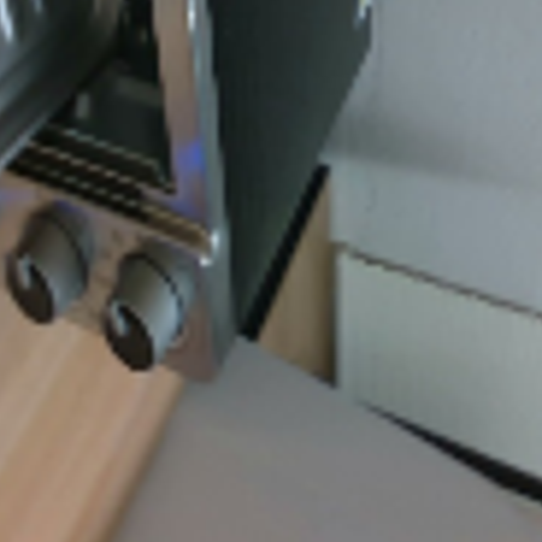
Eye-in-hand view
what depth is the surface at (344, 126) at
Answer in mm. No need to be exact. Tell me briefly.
Around 1130 mm.
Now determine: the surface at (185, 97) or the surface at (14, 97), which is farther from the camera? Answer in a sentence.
The surface at (14, 97) is further.
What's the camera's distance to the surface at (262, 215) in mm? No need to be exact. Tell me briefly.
Looks like 389 mm.
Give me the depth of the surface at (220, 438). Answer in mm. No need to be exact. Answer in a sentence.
The surface at (220, 438) sits about 779 mm away.
